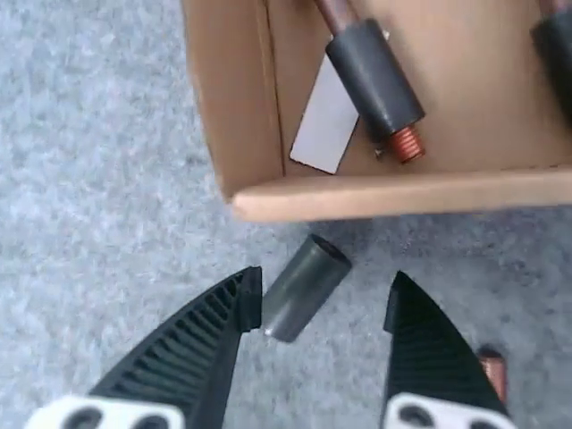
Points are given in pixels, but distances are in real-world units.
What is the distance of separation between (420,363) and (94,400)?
66 millimetres

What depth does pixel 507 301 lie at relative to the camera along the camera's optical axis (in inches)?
5.42

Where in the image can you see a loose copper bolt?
[489,372]

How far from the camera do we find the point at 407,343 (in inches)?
3.71

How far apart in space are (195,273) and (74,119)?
0.07m

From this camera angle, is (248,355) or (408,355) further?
(248,355)

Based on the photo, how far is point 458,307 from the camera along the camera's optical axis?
140 millimetres

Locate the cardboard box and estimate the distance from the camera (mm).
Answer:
(402, 194), 75 mm

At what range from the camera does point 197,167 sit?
15.0cm

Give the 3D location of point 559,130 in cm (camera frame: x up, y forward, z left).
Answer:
(2.8, 13.3, -8.7)

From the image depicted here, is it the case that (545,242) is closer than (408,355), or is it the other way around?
(408,355)

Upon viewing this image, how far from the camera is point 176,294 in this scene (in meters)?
0.15

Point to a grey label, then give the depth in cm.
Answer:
(325,121), 14.0 cm

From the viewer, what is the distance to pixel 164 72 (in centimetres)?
14.9

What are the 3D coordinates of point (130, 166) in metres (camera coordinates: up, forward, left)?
(0.018, 0.153, 0.062)

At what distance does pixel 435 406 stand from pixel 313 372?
80mm

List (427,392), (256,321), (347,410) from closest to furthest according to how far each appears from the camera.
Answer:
(427,392)
(256,321)
(347,410)

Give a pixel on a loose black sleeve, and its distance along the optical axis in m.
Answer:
(305,276), 0.132 m

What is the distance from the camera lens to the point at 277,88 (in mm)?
142

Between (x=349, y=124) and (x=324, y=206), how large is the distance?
0.227 feet

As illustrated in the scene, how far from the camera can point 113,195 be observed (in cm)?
15.5
